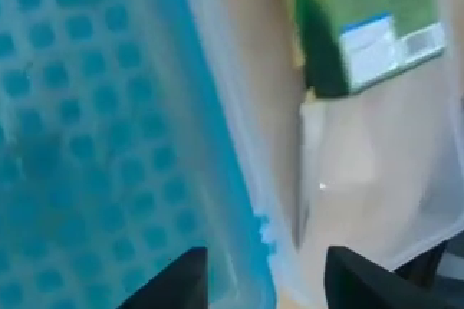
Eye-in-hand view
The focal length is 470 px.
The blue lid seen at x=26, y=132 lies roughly one hundred forty-three millimetres from the fingertips.
